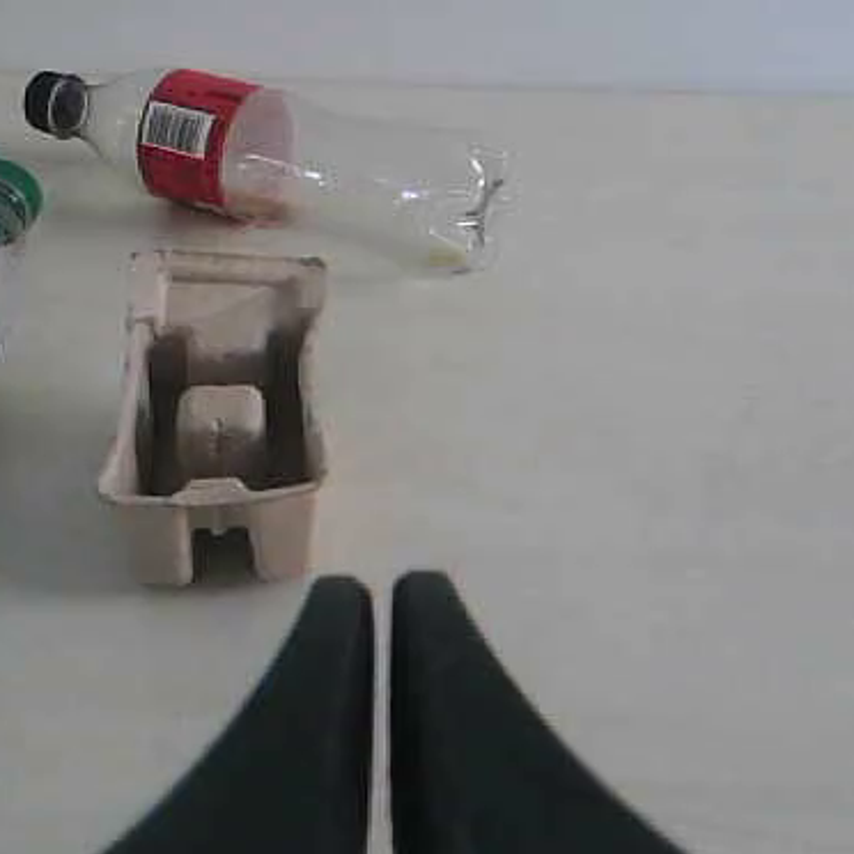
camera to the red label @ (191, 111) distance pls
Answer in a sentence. It's roughly 50.6 cm from the lens.
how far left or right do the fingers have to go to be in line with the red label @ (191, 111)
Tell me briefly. From here, 8.3 cm to the left.
